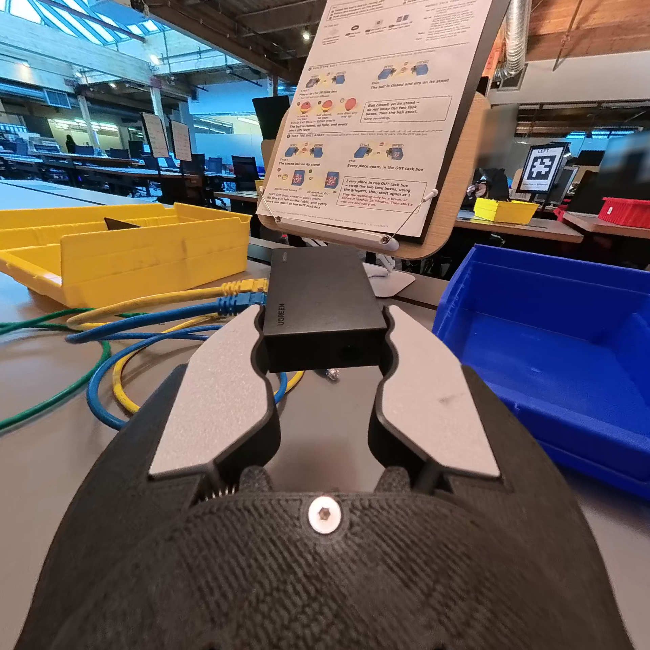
[INFO] distant one of point column 292, row 500, the blue bin at column 548, row 351: the blue bin at column 548, row 351
[INFO] the yellow bin at column 123, row 253 depth value: 13 inches
[INFO] the black switch at column 316, row 299 depth estimate: 5 inches
[INFO] point column 553, row 360-the printed sheet at column 366, row 133 closer to camera: point column 553, row 360
[INFO] nearer the camera, point column 194, row 173 or point column 14, row 591: point column 14, row 591
[INFO] camera range to the yellow plug at column 246, row 286: 6 inches
